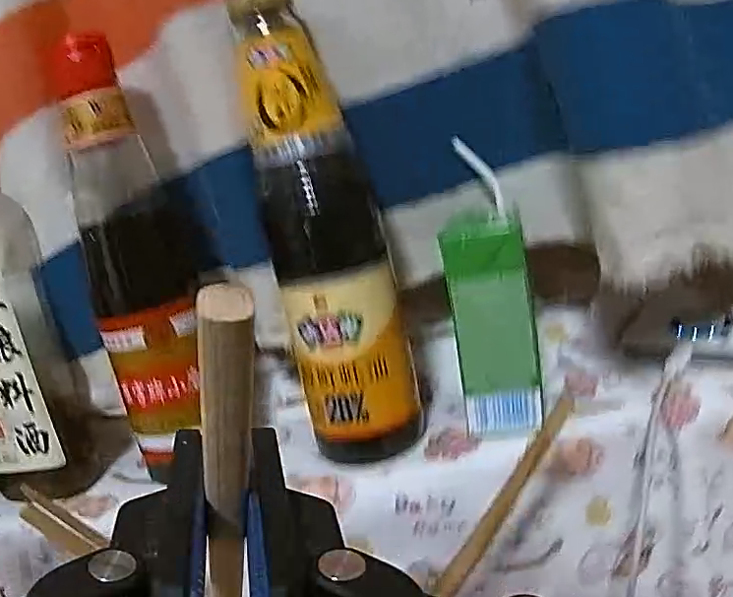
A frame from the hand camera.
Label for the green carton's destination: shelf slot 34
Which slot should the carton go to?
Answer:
The carton should go to shelf slot 34.
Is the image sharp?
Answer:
No, the image is somewhat soft and blurry, so the small print is hard to read.
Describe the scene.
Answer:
A dark gripper holds a wooden stick upright in front of a table covered with a patterned cloth. Labelled bottles of dark liquid and a green carton with a white straw stand on the table, with more sticks lying around. Behind them hangs fabric with orange, white and blue stripes.
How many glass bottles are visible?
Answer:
Three
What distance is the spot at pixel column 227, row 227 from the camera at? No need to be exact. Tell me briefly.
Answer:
From the lens, the spot at pixel column 227, row 227 is about 0.32 metres away.
